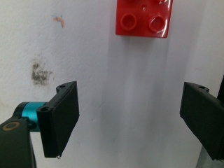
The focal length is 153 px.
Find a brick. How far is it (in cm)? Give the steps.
Location: (143, 17)
Edge pixels: (116, 18), (169, 18)
Size in pixels = 169 − 116 = 53 px
Real size ≈ 3.1 cm
Depth = focal length × real size / size in pixels = 153 × 3.1 / 53 = 8.9 cm
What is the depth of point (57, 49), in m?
0.142
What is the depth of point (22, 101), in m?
0.163
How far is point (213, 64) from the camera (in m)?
0.131
